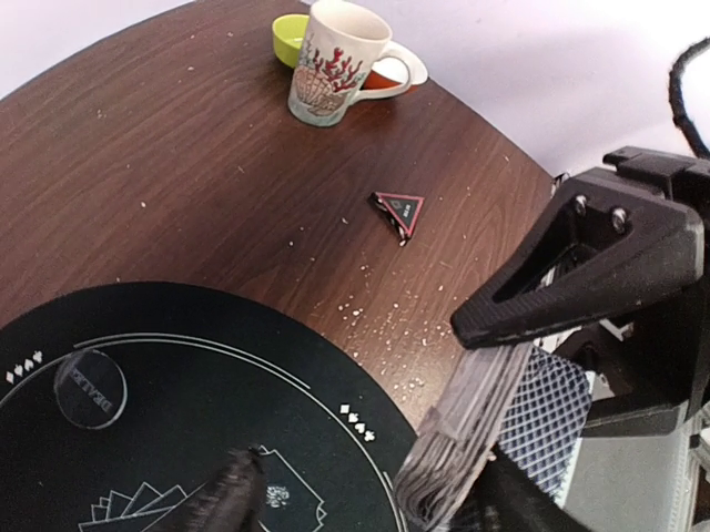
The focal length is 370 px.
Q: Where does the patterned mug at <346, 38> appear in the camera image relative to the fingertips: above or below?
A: above
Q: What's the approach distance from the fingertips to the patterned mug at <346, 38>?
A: 324 mm
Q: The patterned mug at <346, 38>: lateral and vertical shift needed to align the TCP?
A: 25 mm left, 167 mm up
